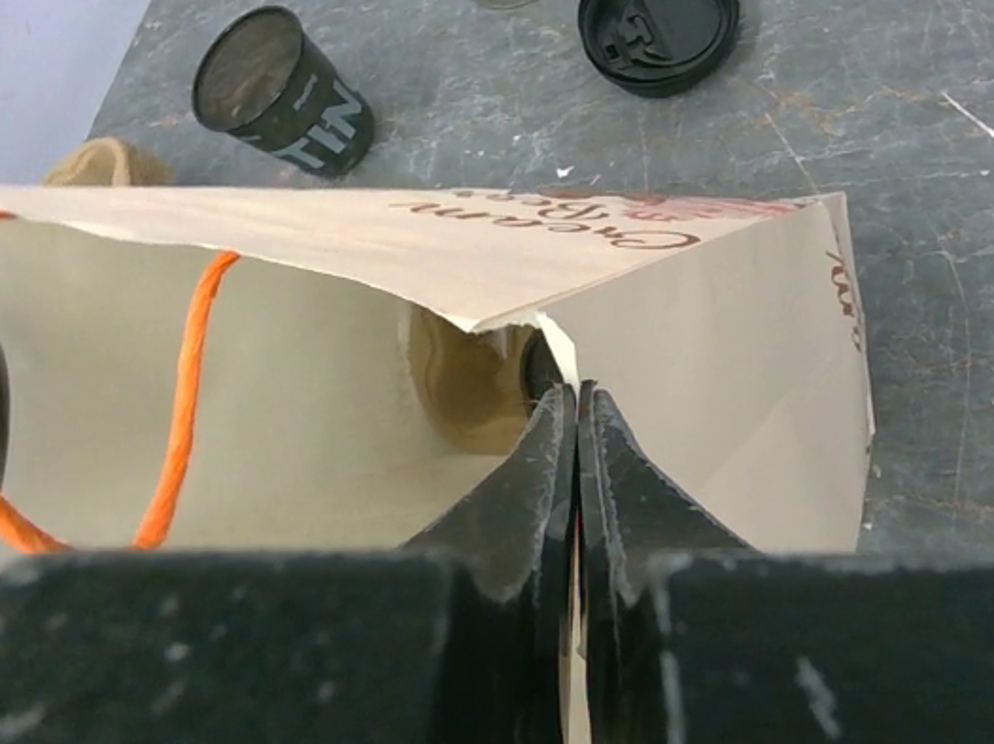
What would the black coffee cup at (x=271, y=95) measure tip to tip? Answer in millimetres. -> Maybe 111 mm.
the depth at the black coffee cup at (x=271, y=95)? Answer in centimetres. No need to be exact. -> That's 48 cm.
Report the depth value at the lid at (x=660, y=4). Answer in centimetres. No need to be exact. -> Looks like 48 cm.
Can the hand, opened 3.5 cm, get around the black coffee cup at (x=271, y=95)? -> no
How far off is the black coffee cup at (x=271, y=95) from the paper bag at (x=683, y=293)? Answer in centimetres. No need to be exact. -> My estimate is 38 cm.
